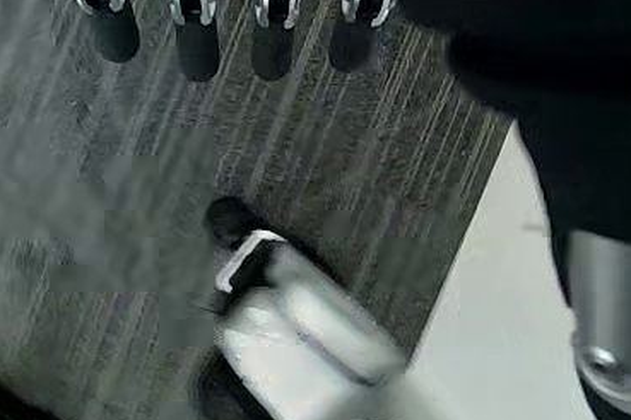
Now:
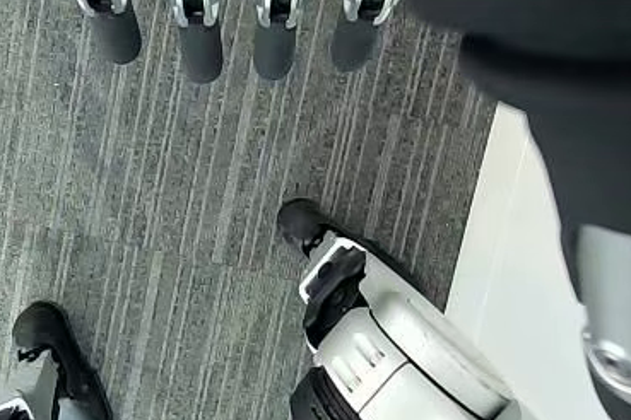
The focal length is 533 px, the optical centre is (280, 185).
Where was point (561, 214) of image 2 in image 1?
on the gripper
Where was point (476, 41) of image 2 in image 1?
on the gripper
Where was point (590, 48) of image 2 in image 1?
on the gripper
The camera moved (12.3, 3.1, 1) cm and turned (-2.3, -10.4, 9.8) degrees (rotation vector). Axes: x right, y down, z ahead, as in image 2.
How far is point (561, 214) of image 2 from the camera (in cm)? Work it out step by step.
Match in image 1: it moves with the camera, so can't triangulate
Depth by eye ≈ 8.2 cm
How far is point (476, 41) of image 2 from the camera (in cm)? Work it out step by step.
Match in image 1: it moves with the camera, so can't triangulate
Depth by eye ≈ 7.2 cm
